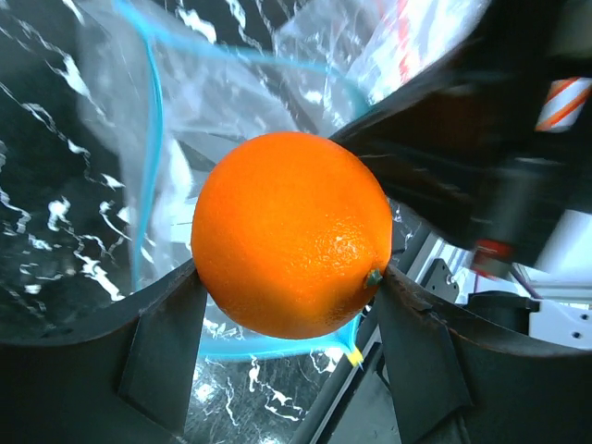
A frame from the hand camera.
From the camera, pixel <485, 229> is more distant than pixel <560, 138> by 1 inch.
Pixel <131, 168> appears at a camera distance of 11 inches.
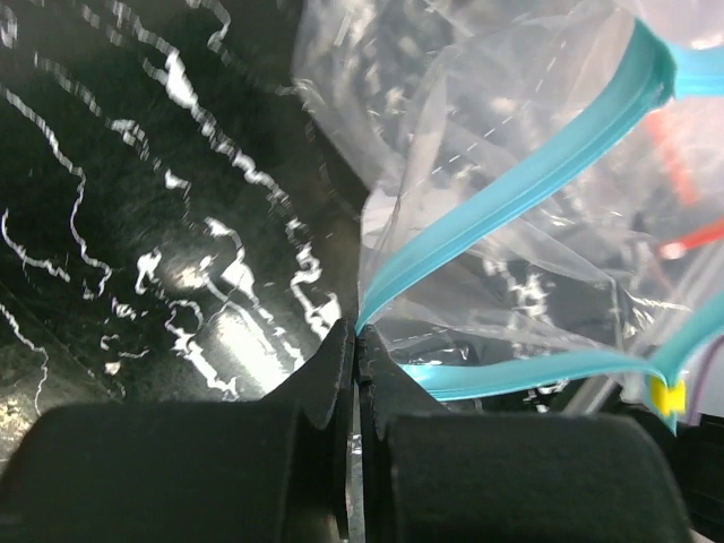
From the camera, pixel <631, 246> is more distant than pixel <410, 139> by 4 inches.
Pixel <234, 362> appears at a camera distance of 10 inches.
